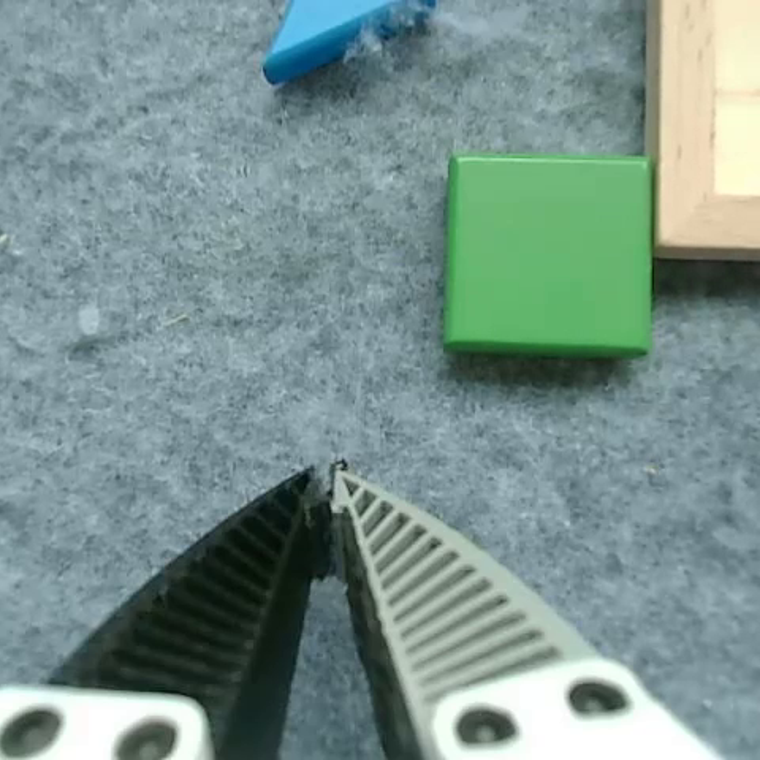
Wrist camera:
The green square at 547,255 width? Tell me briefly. Width-wise, the green square at 547,255 comes in at 3 cm.
